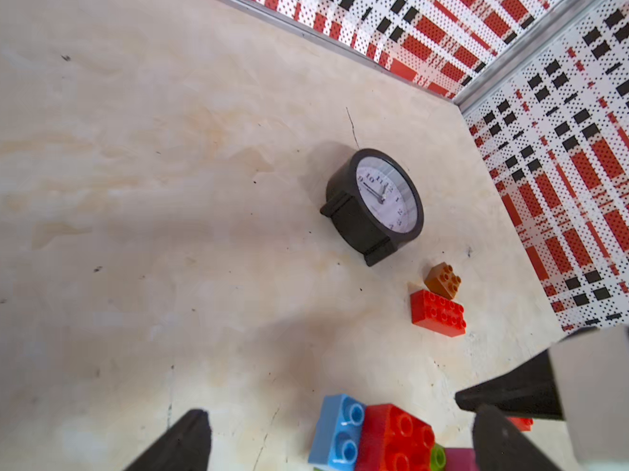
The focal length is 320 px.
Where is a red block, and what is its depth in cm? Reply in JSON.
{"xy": [396, 437], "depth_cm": 16.0}
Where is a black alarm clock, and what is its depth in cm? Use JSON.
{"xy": [374, 208], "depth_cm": 33.1}
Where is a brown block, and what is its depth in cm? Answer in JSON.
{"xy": [441, 281], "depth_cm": 36.4}
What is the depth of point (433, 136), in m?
0.55
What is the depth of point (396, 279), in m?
0.35
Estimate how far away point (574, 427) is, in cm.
8.2
